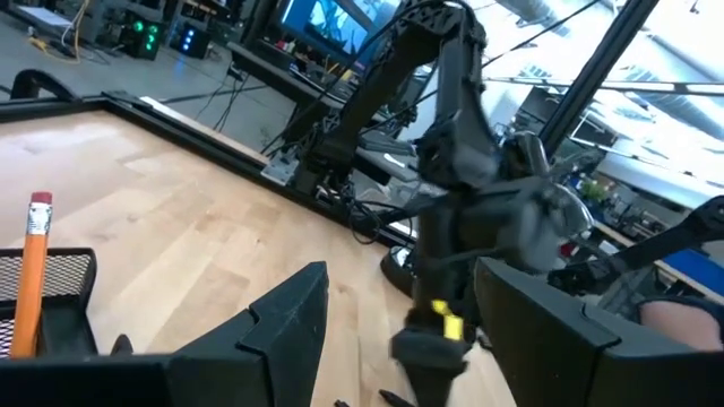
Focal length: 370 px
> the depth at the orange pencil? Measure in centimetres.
About 15.1 centimeters
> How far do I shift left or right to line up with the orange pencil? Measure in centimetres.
Left by 15.1 centimeters
